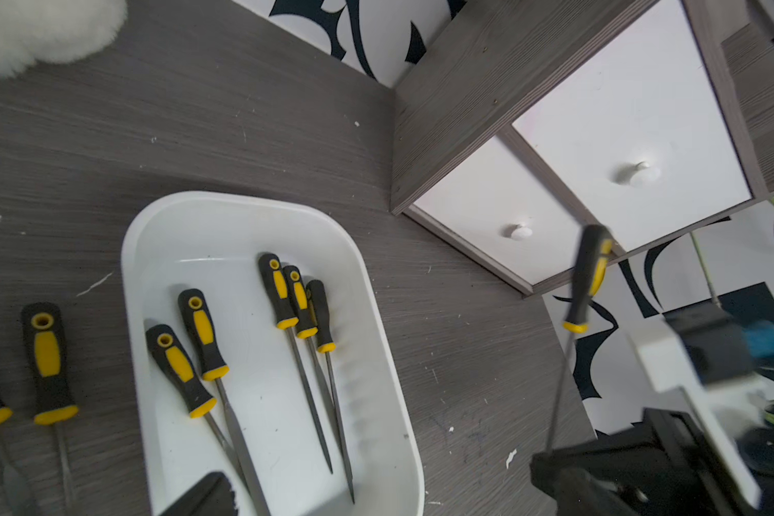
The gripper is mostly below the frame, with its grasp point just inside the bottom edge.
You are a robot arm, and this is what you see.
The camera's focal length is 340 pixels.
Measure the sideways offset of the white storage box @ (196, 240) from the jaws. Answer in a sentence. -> I need to move sideways to line up with the white storage box, and the move is 13.7 cm to the left.
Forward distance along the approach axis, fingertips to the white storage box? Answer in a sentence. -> Along where the gripper points, the separation between its tips and the white storage box is 17.3 cm.
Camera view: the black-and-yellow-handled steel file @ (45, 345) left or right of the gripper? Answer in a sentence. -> Relative to the gripper, the black-and-yellow-handled steel file @ (45, 345) is on the left.
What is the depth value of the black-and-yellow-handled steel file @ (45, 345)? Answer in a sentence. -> The depth at the black-and-yellow-handled steel file @ (45, 345) is 18.4 cm.
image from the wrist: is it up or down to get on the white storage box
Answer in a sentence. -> Judging by the wrist camera, the tool tip reaches alignment with the white storage box by moving up.
